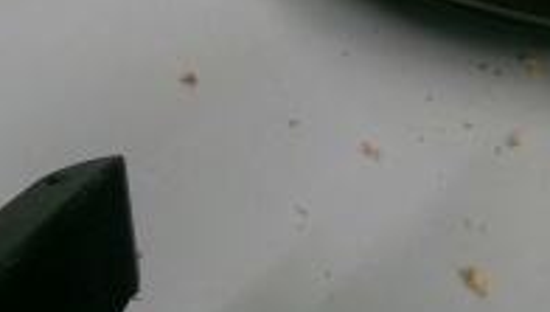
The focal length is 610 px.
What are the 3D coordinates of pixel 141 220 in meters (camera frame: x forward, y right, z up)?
(0.149, -0.031, -0.015)

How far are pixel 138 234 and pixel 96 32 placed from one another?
6.7 centimetres

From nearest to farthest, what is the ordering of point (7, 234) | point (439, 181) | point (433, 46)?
point (7, 234)
point (439, 181)
point (433, 46)

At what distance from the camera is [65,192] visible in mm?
82

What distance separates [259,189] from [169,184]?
0.073ft

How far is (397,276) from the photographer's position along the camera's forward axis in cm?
13.8

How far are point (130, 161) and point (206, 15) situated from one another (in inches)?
2.08

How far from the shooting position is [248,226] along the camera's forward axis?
0.147m

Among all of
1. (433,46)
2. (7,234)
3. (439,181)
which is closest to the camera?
(7,234)

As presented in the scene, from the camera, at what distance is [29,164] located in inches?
6.26

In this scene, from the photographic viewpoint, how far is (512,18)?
0.490ft

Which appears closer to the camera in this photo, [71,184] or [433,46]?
[71,184]

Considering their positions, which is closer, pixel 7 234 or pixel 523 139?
pixel 7 234

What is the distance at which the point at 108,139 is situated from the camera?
16.2cm

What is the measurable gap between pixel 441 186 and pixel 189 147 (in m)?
0.065

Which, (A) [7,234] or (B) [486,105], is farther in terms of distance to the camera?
(B) [486,105]

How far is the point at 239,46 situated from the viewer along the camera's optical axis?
177 mm

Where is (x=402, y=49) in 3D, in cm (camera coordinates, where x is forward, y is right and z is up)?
(17.5, 3.8, 3.1)

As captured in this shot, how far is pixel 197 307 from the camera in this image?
137 mm

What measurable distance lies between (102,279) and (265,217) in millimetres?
65

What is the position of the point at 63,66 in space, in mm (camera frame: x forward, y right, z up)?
(176, -58, 25)

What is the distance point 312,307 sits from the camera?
0.136 metres
